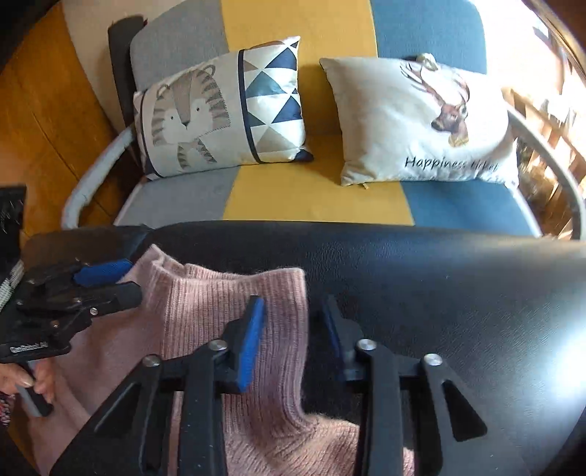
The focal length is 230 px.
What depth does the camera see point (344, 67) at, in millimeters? It's about 350 mm away.
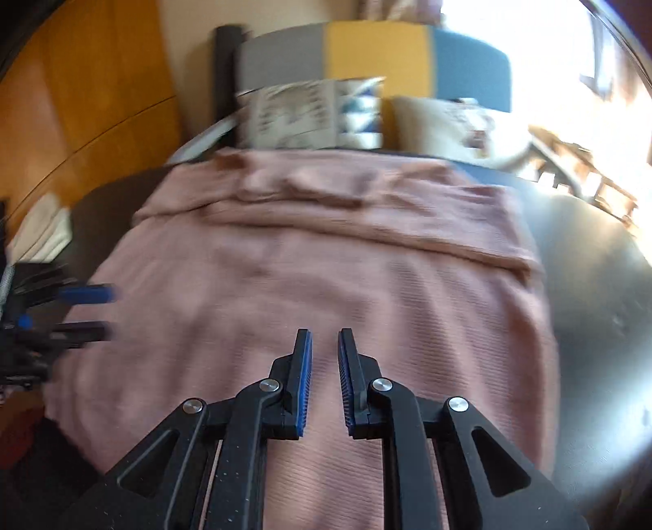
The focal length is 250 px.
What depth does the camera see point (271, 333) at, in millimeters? It's about 176 mm away.
